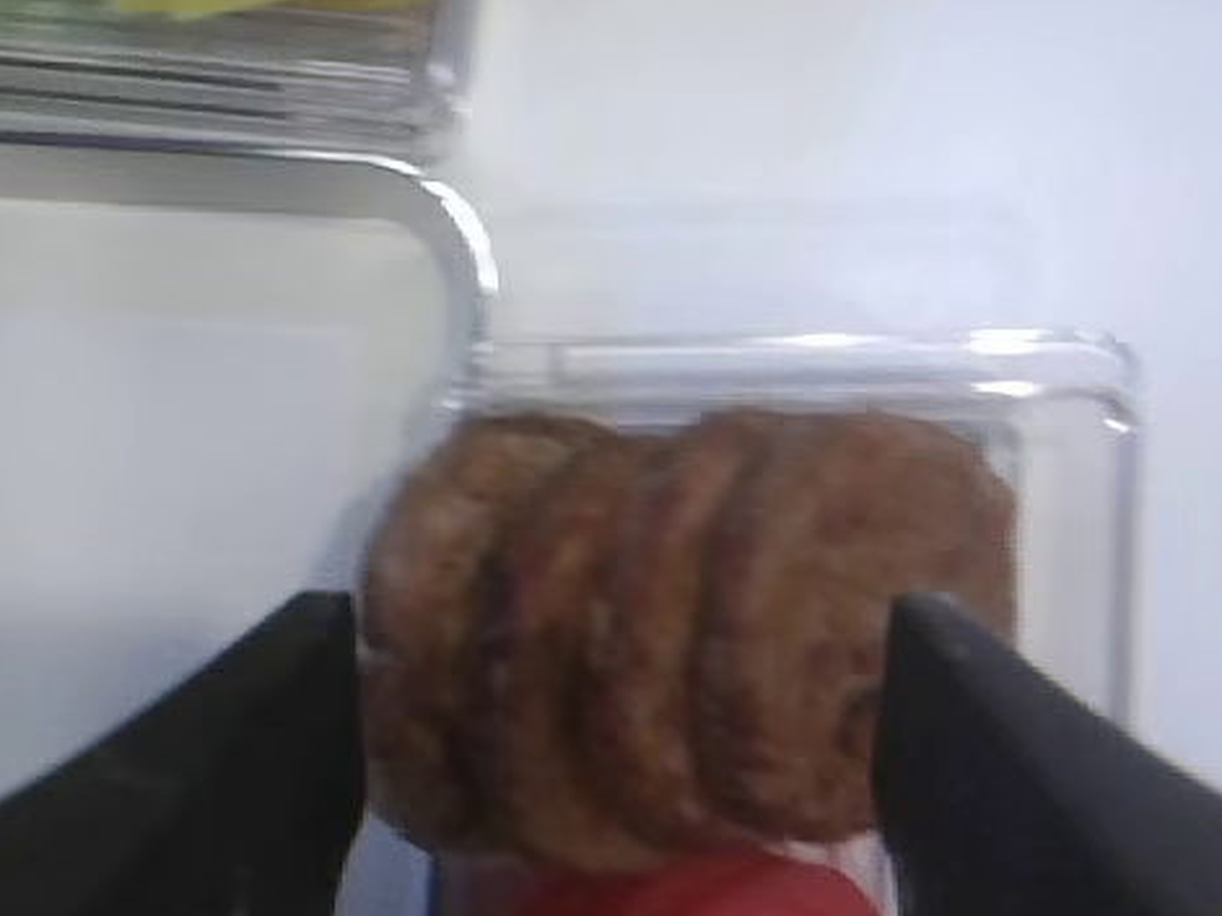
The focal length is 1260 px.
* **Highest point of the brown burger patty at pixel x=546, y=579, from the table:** 3 inches.
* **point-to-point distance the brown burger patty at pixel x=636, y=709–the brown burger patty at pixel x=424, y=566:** 2 inches.
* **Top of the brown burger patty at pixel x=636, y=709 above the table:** 3 inches.
